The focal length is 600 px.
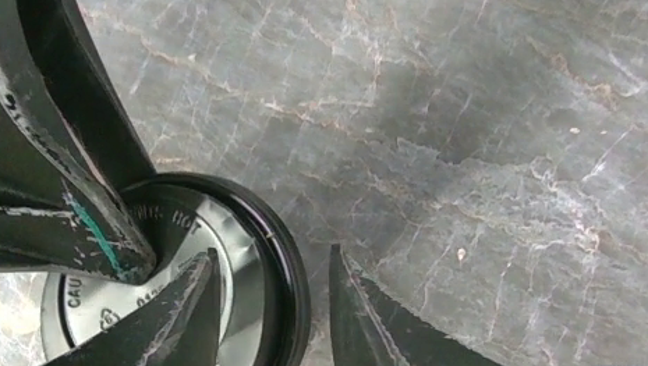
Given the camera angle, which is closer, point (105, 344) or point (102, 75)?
point (105, 344)

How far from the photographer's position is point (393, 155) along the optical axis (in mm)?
286

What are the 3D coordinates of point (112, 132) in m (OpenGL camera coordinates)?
(-0.068, 0.016, -0.189)

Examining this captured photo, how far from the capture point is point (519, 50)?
28.8 centimetres

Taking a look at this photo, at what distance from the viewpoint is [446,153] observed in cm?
28.3

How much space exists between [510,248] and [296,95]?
0.124 m

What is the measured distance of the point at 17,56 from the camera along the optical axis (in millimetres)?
120

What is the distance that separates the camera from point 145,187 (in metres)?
0.191

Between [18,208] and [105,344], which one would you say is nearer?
[105,344]

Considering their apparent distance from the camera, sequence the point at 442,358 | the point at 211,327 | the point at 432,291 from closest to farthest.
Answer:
the point at 442,358 < the point at 211,327 < the point at 432,291

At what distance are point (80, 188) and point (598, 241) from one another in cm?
21.3

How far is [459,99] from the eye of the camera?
287 mm

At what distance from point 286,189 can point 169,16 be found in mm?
120

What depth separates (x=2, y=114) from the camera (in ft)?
0.440

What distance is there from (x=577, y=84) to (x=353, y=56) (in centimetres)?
10.3

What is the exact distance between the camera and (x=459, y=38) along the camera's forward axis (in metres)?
0.295

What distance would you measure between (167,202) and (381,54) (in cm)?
15.2

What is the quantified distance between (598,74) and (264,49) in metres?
0.158

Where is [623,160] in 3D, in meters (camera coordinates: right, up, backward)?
(0.129, 0.009, -0.270)

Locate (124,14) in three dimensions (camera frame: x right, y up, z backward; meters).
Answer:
(-0.111, 0.094, -0.329)

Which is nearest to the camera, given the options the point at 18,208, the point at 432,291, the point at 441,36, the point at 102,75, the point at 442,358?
the point at 442,358

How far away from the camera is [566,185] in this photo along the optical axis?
271 millimetres
